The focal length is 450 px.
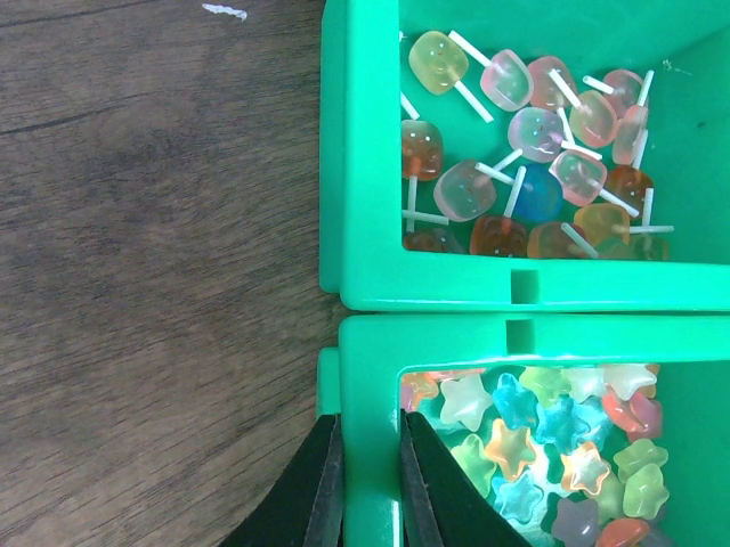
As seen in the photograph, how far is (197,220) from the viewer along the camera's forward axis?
0.478ft

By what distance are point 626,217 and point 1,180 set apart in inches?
8.61

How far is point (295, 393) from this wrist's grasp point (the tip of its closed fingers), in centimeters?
6.0

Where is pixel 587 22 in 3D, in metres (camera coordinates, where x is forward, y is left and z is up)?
(0.168, -0.083, 0.097)

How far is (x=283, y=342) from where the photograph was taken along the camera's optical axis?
0.150 meters

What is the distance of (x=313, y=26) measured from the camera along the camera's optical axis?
0.539 ft

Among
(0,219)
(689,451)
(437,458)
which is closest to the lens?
(437,458)

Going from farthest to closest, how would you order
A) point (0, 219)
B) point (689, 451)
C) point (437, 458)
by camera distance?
point (689, 451) > point (0, 219) > point (437, 458)

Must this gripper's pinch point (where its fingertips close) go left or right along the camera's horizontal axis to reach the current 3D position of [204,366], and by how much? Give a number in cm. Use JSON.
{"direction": "left", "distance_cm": 5.3}

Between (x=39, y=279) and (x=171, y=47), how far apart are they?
0.086m

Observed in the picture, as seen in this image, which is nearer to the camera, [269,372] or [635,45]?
[269,372]

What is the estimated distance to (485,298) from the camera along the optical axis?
0.083 m

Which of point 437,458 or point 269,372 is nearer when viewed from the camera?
point 437,458

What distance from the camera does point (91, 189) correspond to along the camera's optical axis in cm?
13.8

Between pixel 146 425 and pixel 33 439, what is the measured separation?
1.17 inches

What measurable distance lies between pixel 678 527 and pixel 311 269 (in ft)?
0.573

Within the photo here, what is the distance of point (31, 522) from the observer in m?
0.125

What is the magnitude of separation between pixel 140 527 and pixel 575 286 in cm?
13.9

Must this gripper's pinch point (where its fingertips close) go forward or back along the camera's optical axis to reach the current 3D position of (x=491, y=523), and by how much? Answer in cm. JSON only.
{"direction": "back", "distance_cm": 4.2}

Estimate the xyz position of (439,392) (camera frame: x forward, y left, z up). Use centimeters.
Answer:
(15.7, -2.5, -4.1)

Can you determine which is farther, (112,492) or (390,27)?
(112,492)

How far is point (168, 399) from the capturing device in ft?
0.453

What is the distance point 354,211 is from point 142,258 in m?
0.092

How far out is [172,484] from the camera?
136 mm

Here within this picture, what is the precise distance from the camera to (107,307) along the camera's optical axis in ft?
0.446

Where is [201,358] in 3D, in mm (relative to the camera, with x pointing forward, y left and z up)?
(142, 54, -26)

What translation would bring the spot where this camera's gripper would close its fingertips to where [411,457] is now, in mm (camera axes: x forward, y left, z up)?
(-23, -6, 6)
